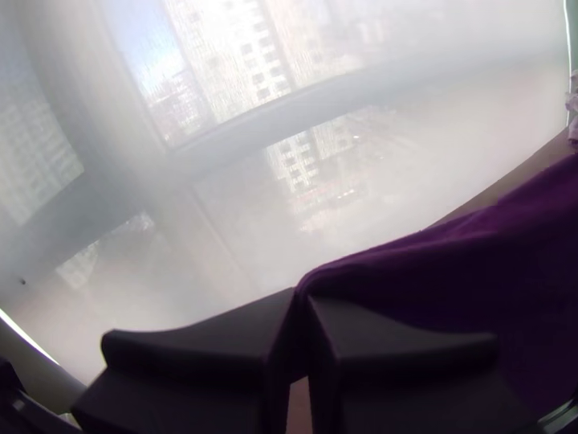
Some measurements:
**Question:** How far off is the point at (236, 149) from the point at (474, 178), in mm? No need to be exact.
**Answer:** 415 millimeters.

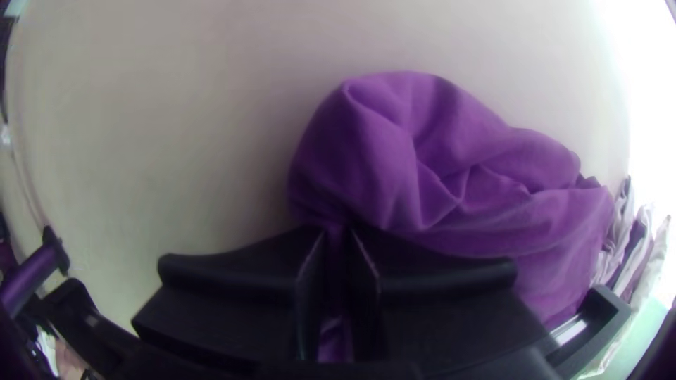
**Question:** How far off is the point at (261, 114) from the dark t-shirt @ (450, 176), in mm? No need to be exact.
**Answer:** 79 millimeters.

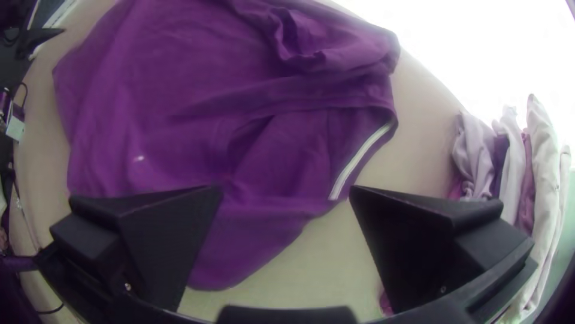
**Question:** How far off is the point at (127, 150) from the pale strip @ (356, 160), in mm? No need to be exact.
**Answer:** 259 millimeters.

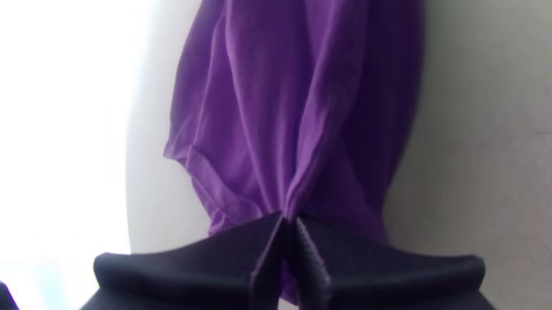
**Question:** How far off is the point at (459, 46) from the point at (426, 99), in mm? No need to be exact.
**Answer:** 36 millimeters.

